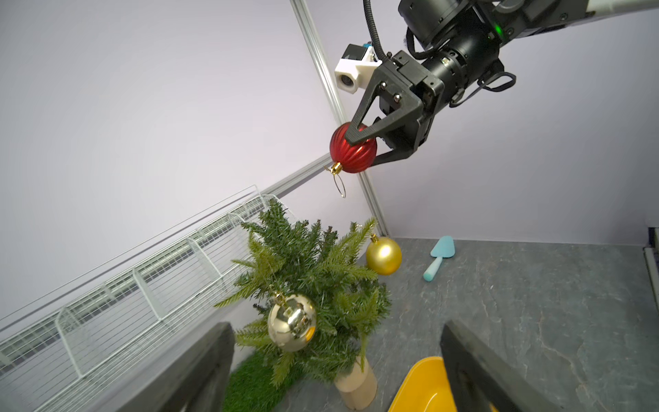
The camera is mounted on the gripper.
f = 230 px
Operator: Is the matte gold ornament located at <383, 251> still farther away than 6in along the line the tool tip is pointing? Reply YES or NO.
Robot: YES.
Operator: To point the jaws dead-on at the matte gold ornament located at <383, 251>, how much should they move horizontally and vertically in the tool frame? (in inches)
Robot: 3.1in to the right / 5.3in down.
